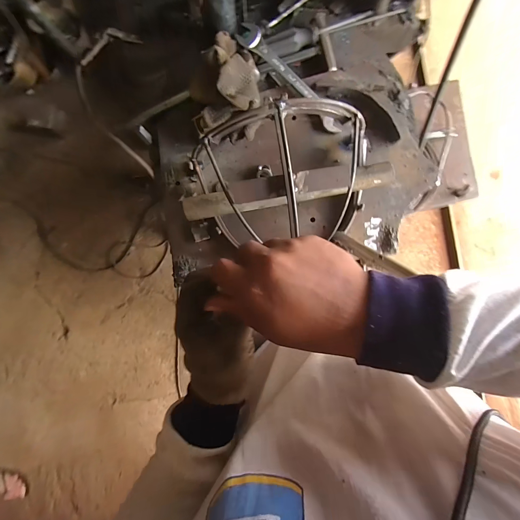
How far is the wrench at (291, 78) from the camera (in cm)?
42.2
